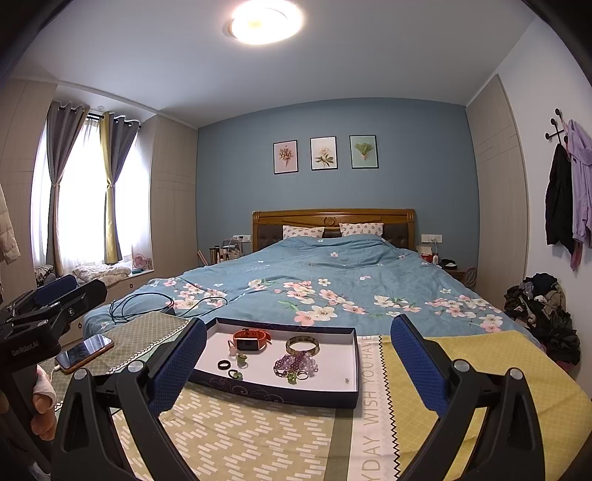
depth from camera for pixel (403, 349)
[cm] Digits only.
9.3

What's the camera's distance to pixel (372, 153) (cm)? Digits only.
224.8

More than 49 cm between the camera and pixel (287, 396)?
no

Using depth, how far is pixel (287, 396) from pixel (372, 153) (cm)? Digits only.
253.6

